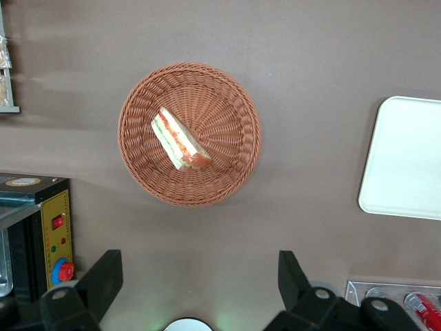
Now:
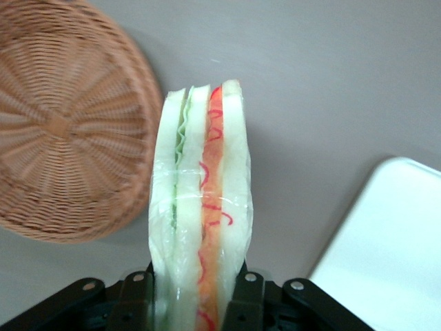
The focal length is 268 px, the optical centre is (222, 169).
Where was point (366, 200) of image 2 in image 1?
[380, 128]
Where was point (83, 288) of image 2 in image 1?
on the gripper
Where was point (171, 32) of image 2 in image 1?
[242, 67]
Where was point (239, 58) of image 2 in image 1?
[283, 70]
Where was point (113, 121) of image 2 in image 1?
[221, 124]
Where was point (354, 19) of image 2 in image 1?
[340, 31]
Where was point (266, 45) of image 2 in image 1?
[296, 58]
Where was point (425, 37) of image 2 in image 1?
[382, 29]
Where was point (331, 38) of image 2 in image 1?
[331, 44]
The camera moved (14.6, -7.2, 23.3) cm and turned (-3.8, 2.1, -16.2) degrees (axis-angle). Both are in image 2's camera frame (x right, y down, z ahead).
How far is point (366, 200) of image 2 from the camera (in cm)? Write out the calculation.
Same point in image 1: (380, 128)
Lens distortion: small
Without the rotation = (380, 128) rotated by (3.8, -2.1, 16.2) degrees = (376, 155)
Disparity in y = 155 - 200 = -45 px
Pixels from centre = 155 - 169 = -14 px
Depth = (focal length * move down - pixels from centre * move ahead) / disparity = (268 * (-7.2) - (-14) * 23.3) / (-45) = (-1929.6 - (-326.2)) / (-45) = -1603.4 / (-45) = 35.6 cm
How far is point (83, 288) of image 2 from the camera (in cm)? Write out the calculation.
Same point in image 1: it moves with the camera, so can't triangulate
Depth ~ 10.5 cm
